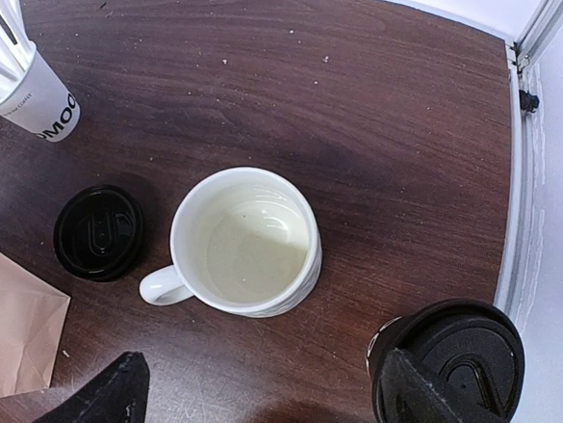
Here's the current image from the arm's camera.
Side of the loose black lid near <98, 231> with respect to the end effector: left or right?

left

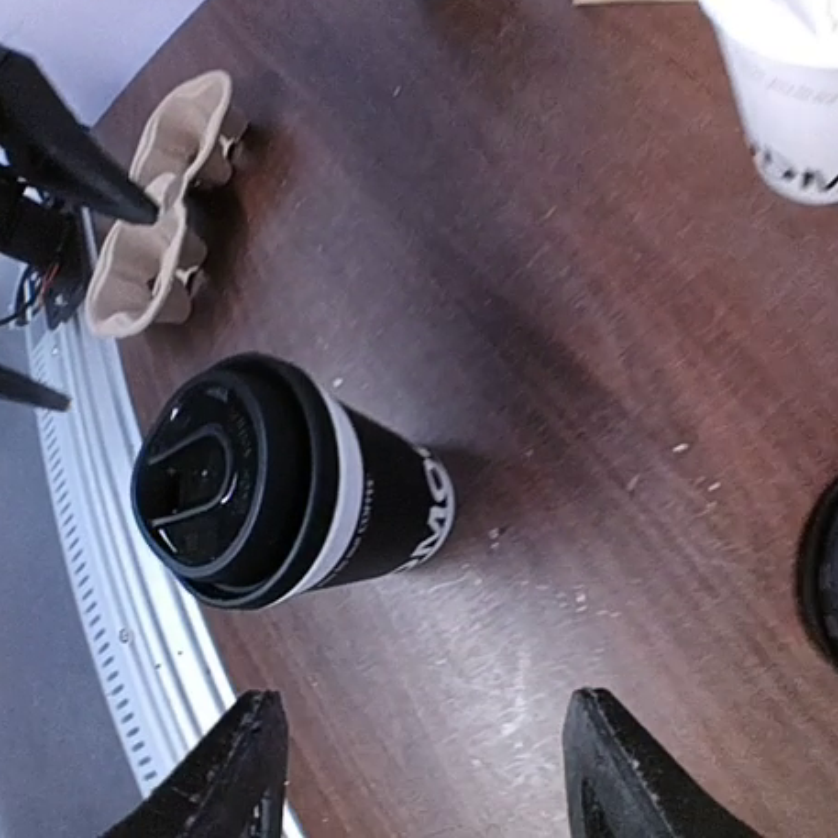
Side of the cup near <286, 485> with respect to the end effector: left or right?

left

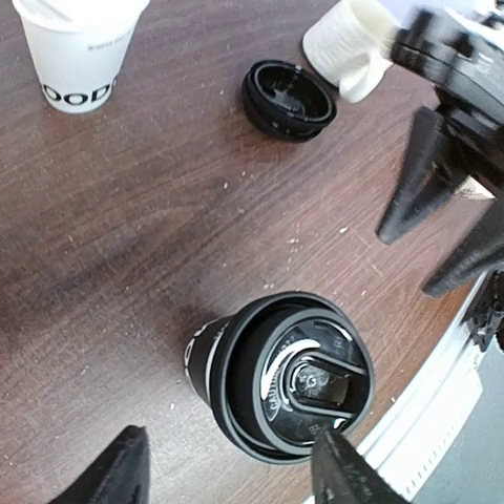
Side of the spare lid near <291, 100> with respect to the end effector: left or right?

right

